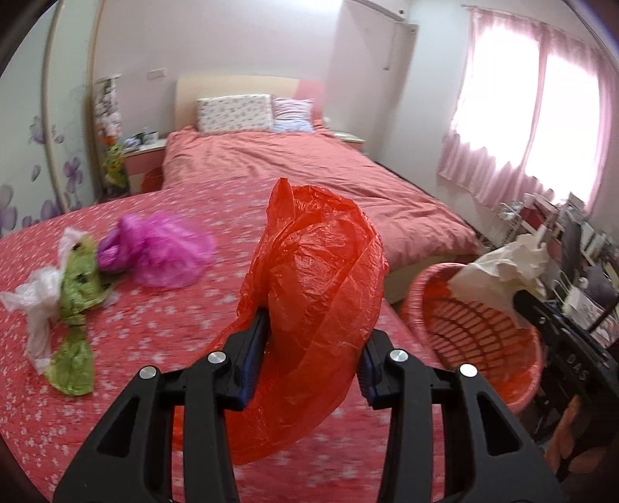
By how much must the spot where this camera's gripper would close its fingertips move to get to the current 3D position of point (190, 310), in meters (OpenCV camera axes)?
(-0.121, 0.024, 0.088)

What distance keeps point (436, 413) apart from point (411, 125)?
3153 mm

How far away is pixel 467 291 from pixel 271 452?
16.6cm

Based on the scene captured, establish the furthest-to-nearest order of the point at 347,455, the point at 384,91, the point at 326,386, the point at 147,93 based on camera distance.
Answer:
the point at 384,91
the point at 147,93
the point at 347,455
the point at 326,386

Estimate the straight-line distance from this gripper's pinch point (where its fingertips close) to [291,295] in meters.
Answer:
0.04

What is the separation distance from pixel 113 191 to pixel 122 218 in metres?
2.23

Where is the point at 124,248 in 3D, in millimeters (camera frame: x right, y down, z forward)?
(-212, -5, 215)

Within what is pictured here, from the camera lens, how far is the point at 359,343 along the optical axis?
0.287 feet

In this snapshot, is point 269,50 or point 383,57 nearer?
point 269,50

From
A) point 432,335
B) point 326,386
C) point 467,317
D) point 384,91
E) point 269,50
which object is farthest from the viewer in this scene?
point 384,91

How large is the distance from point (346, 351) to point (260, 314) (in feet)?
0.14

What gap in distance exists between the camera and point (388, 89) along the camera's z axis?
2476 mm

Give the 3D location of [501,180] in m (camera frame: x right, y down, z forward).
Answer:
(1.832, -0.689, 1.640)

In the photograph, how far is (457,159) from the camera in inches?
80.50

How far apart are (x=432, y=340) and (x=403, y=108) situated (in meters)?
3.07

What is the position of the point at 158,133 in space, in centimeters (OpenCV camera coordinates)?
(-142.0, -113.3, 172.5)

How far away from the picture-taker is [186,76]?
151.3 centimetres

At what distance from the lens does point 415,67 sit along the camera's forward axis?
2112 mm

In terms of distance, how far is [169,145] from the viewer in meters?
1.50

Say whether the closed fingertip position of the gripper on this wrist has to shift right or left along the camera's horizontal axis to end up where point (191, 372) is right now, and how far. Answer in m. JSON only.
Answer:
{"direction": "left", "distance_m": 0.039}

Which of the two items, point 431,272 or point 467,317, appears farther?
point 467,317

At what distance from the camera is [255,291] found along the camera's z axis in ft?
0.36

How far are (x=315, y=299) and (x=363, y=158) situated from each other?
71.56 inches

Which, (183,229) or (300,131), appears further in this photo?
(300,131)

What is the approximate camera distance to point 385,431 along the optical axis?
15.1 cm

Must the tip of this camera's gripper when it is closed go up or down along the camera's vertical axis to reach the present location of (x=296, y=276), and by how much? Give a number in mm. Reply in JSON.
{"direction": "up", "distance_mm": 25}

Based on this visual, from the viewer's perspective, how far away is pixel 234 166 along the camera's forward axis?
1.19 metres
